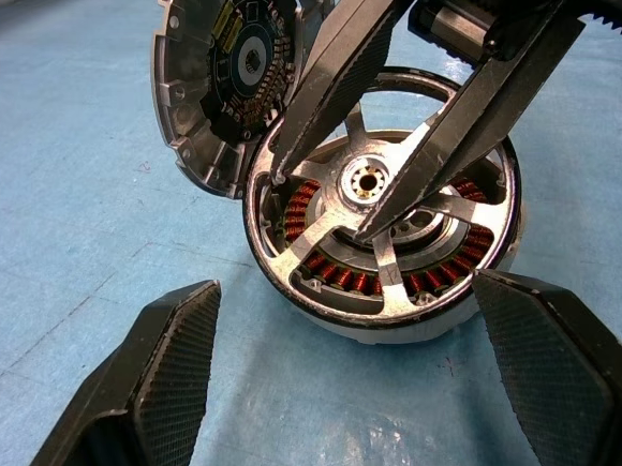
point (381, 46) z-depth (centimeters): 11.8
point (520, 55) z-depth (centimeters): 9.5
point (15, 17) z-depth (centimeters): 45.3
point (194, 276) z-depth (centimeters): 18.1
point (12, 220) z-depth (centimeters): 21.0
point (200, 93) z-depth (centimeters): 12.0
